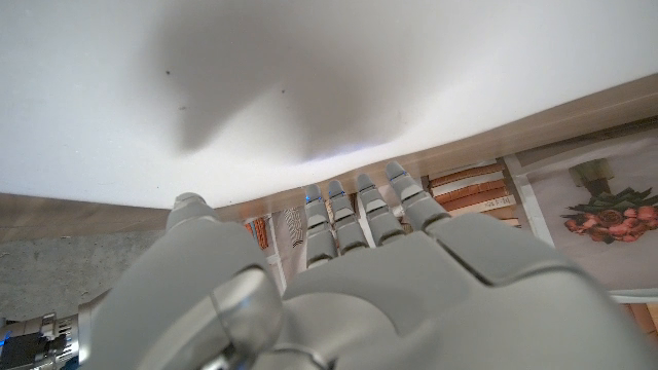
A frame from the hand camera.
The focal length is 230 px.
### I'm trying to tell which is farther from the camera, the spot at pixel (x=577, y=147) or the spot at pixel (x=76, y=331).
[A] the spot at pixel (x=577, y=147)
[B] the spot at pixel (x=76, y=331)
[A]

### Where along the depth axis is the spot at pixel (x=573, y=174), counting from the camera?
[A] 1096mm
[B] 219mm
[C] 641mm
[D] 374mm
[D]

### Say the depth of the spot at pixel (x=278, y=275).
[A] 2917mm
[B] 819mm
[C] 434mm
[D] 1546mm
[B]

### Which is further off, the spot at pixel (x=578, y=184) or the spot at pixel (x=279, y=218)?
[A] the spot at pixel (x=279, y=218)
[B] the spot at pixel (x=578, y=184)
[A]

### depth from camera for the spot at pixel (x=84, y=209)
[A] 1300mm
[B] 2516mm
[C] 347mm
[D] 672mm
[C]

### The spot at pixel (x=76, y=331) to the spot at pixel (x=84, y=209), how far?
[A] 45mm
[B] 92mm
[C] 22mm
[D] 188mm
[D]

